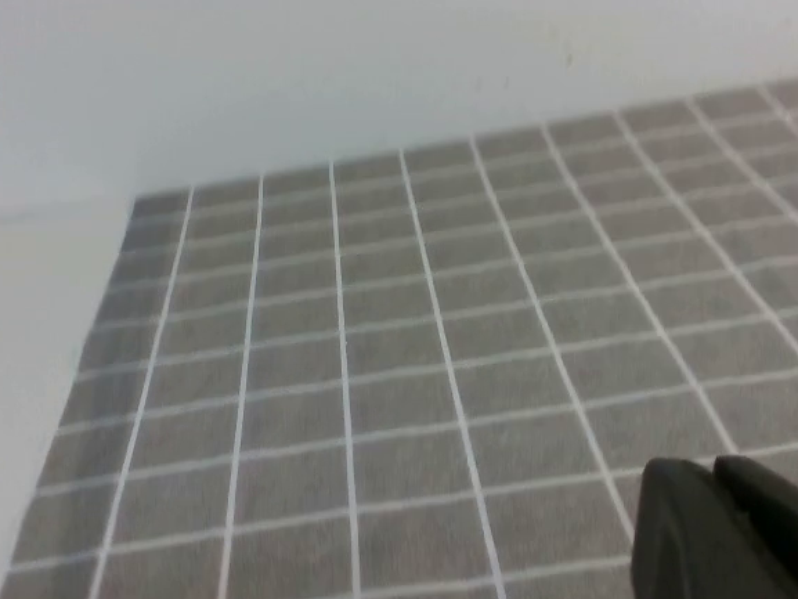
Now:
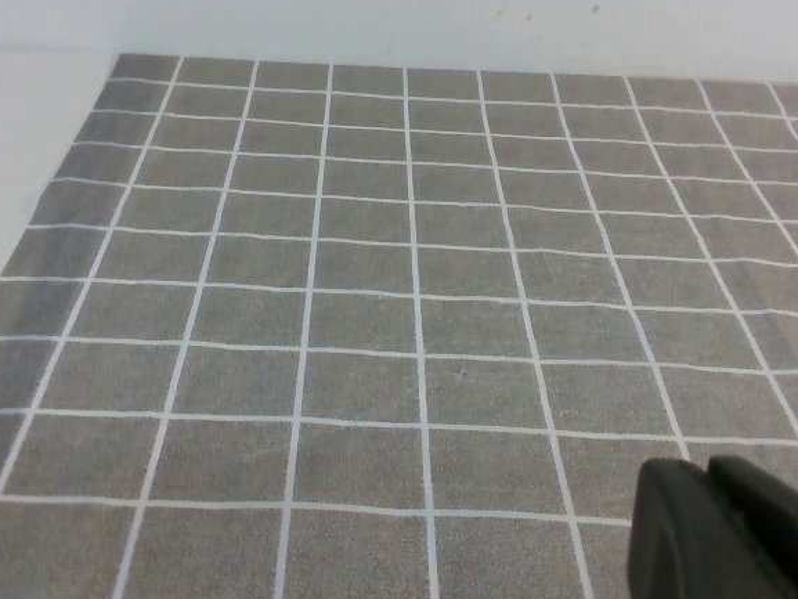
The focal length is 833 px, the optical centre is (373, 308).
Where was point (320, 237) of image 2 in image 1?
[346, 329]
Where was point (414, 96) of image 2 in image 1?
[414, 173]
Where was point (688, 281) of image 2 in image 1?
[715, 295]
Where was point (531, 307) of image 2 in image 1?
[563, 355]
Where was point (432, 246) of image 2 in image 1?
[456, 315]
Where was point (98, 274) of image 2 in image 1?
[147, 408]
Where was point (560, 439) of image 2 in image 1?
[616, 479]
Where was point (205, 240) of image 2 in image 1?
[239, 355]
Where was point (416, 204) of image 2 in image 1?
[434, 277]
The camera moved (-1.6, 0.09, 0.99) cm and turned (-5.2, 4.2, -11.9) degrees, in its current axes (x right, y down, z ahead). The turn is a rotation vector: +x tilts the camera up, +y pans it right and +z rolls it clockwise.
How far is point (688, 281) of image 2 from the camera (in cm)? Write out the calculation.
Match in image 1: (715, 295)
Lens distortion: small
Without the rotation = (715, 295) rotated by (5.2, -4.2, 11.9) degrees = (650, 284)
Parallax in x = 650 − 688 = -38 px
Pixels from centre = 650 − 373 = 277 px
Depth = (focal length × move right − pixels from centre × move ahead) ÷ parallax = (833 × (-1.6) − 277 × 0.99) ÷ (-38) = (-1332.8 − 274.23) ÷ (-38) = -1607.03 ÷ (-38) = 42.3 cm
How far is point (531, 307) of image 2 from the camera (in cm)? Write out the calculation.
Match in image 1: (563, 355)
Lens distortion: small
Without the rotation = (563, 355) rotated by (5.2, -4.2, 11.9) degrees = (494, 311)
Parallax in x = 494 − 531 = -37 px
Pixels from centre = 494 − 373 = 121 px
Depth = (focal length × move right − pixels from centre × move ahead) ÷ parallax = (833 × (-1.6) − 121 × 0.99) ÷ (-37) = (-1332.8 − 119.79) ÷ (-37) = -1452.59 ÷ (-37) = 39.3 cm
